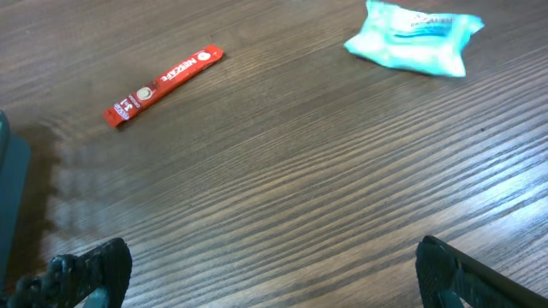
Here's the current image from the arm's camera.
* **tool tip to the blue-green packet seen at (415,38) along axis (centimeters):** 24
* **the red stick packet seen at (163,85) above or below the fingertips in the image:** above
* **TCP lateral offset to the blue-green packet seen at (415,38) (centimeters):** right by 15
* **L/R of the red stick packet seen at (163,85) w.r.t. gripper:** left
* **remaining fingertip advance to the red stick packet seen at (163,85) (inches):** 10
